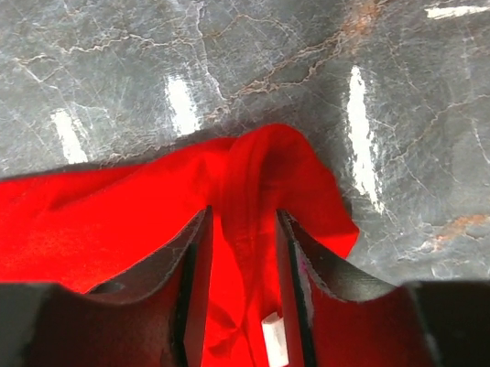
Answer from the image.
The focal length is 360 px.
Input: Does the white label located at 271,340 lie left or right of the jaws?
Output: Right, as far as I can tell.
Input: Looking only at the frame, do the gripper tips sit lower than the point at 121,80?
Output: Yes.
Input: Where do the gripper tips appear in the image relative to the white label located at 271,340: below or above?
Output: In the image, the gripper tips are above the white label located at 271,340.
